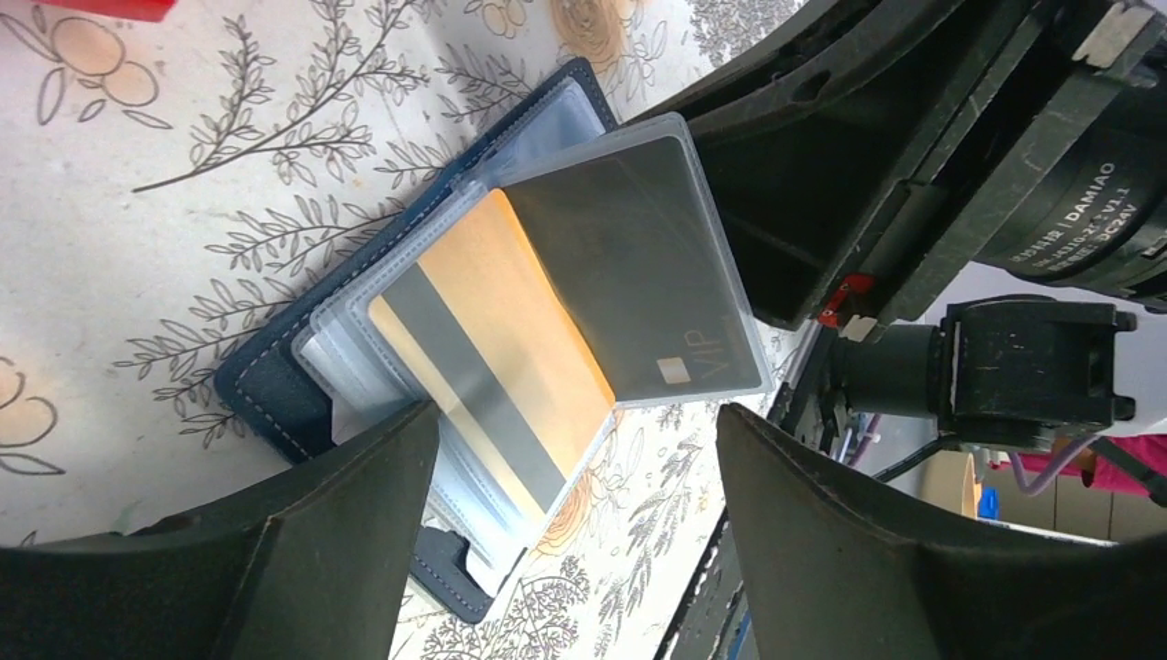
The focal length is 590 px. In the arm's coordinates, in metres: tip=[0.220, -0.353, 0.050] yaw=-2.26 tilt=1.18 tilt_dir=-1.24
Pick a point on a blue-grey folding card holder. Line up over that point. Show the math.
Blue-grey folding card holder: at (269, 391)
Where the gripper would land: (501, 405)
Offset right in the image ≈ -0.058 m
Offset up in the image ≈ 0.006 m
Image right, in the arm's axes = (cos(yaw), sin(yaw)) = (cos(-2.26), sin(-2.26)) = (-0.636, -0.772)
Image up, in the arm's axes = (-sin(yaw), cos(yaw)) = (0.772, -0.636)
Move = offset right × image right + offset up × image up = -0.058 × (-0.636, -0.772) + 0.006 × (0.772, -0.636) = (0.042, 0.041) m
Target = tip + move = (0.220, -0.353) + (0.042, 0.041) = (0.262, -0.312) m
Distance to move = √(0.042² + 0.041²) = 0.059 m
Already lined up (within 0.02 m)? 0.059 ≥ 0.02, so no
